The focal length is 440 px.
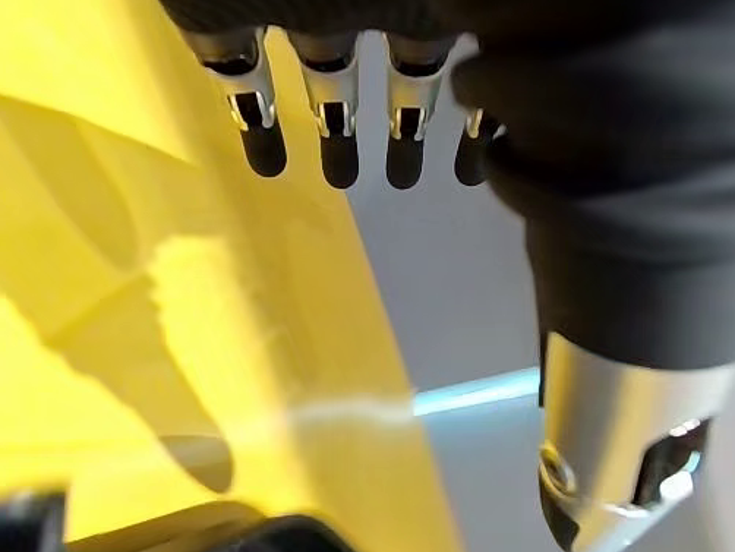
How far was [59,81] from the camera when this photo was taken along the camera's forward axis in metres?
0.118

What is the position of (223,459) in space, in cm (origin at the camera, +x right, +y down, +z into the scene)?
(-4.5, 5.7, 13.9)

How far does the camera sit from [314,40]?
11.1cm

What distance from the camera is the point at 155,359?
0.125 m

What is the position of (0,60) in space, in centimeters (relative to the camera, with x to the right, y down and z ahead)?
(-8.3, -4.9, 10.5)

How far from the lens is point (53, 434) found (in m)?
0.104

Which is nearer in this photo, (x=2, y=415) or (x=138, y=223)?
(x=2, y=415)

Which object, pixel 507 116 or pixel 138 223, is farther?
pixel 138 223

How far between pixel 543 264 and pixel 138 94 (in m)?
0.138

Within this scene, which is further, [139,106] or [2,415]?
[139,106]

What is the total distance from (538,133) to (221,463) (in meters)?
0.132

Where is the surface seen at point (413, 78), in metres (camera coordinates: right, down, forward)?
(0.013, -0.056, 0.126)

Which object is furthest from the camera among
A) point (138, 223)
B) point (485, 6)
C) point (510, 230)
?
point (510, 230)

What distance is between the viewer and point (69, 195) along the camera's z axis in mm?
114

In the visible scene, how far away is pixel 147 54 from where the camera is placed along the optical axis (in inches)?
5.98

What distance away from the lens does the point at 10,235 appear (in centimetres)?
9.9

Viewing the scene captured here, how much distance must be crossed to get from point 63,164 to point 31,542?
92mm

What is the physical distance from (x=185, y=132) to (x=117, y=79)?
2.6 centimetres

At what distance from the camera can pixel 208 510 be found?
5.31 inches

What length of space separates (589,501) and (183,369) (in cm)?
11.0

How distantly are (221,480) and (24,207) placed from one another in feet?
0.300

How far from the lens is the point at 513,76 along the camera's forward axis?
0.050 m

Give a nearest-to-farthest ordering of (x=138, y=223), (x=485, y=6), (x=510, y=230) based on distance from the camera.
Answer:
(x=485, y=6) < (x=138, y=223) < (x=510, y=230)
